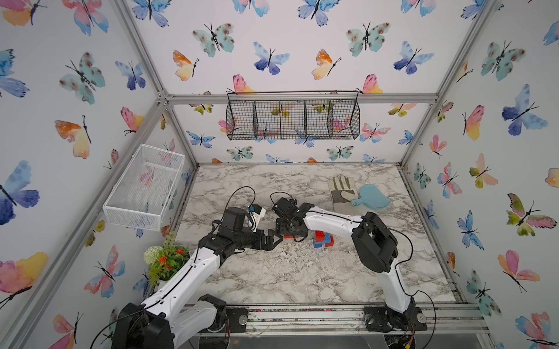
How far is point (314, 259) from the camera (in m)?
0.89
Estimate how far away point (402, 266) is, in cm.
87.5
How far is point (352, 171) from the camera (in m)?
1.21
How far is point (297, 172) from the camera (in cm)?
119.9
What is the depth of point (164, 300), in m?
0.43
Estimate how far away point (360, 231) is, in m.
0.54
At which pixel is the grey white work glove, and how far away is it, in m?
(347, 185), 1.123 m
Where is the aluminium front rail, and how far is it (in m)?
(320, 318), 0.764 m
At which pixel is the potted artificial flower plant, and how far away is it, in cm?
(164, 261), 69.1 cm
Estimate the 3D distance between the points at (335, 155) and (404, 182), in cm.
39.5
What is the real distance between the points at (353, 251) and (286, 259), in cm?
28.2
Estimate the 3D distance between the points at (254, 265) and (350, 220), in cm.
48.1
